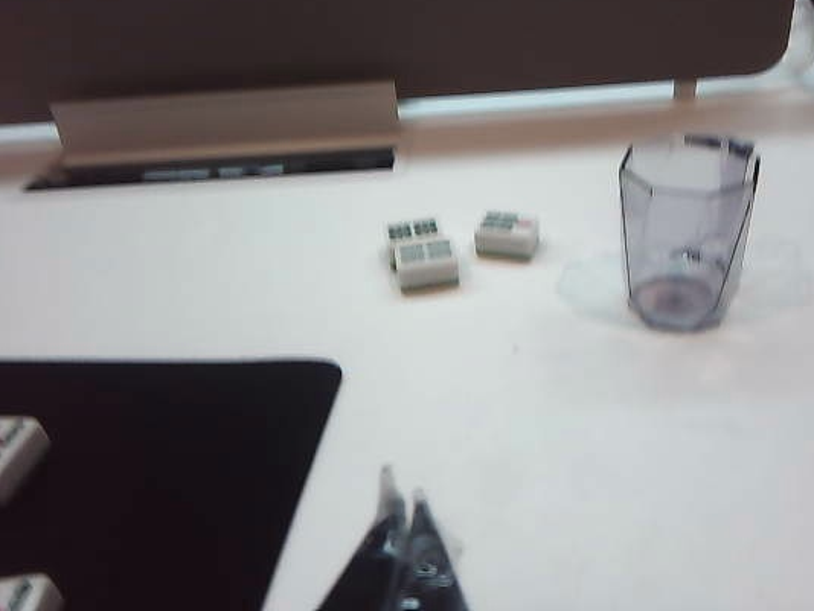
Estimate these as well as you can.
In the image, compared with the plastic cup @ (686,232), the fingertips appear lower.
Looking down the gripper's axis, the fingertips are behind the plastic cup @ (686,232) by 11.4 in.
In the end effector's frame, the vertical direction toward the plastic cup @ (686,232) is down.
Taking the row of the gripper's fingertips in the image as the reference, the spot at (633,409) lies above it.
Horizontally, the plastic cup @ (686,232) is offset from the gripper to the right.
